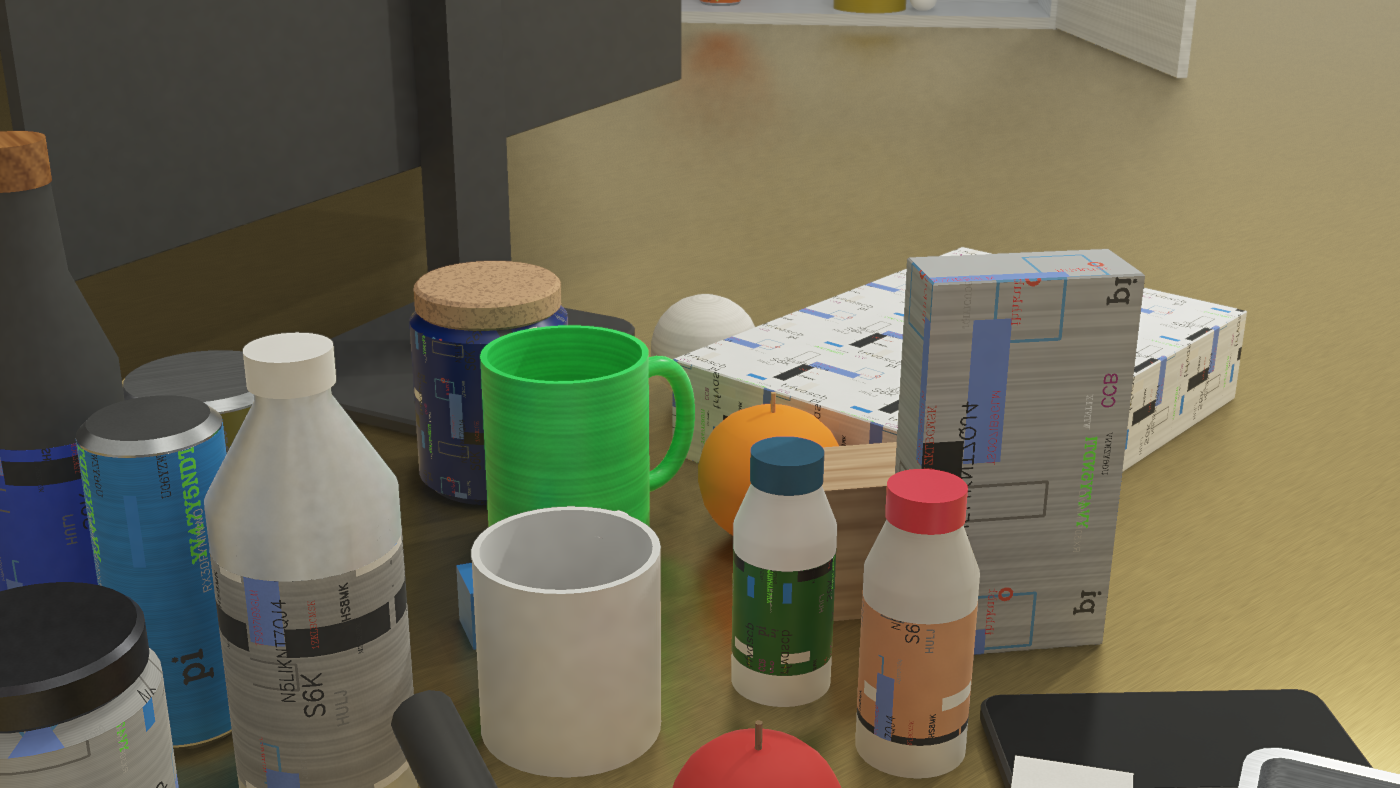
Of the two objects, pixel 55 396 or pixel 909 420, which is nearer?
pixel 55 396

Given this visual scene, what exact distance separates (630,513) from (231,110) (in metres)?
0.296

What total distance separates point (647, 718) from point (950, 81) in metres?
1.486

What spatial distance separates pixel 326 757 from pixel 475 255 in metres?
0.469

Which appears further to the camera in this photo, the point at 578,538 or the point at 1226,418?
the point at 1226,418

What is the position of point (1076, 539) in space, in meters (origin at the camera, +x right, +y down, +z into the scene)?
(0.163, 0.063, 0.678)

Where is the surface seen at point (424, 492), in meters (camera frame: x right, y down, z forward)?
(-0.149, 0.053, 0.844)

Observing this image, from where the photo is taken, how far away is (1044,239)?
1.307 metres

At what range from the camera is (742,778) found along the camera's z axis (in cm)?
51.6

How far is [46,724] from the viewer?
438mm

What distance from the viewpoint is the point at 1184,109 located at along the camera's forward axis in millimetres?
1814

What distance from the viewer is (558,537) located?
0.646 metres

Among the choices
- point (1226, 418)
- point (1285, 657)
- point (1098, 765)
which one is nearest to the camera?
point (1098, 765)

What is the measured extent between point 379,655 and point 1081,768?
246 millimetres

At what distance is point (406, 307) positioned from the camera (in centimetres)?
110.2

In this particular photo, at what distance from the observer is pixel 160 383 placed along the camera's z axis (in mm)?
691

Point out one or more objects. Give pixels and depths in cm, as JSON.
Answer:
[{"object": "monitor", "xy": [312, 123], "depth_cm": 86.1}, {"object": "phone", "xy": [1163, 732], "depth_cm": 62.3}]

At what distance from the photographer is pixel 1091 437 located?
2.166 ft
